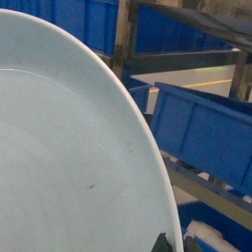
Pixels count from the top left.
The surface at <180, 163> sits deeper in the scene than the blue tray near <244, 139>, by 0.158m.
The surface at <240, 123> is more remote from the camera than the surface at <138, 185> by 0.738m.
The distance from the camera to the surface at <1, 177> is 0.135m.
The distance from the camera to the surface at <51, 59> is 0.129m.
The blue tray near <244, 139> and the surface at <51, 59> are 0.774m apart.
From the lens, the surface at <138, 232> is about 0.104m away.
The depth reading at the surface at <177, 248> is 0.086m.
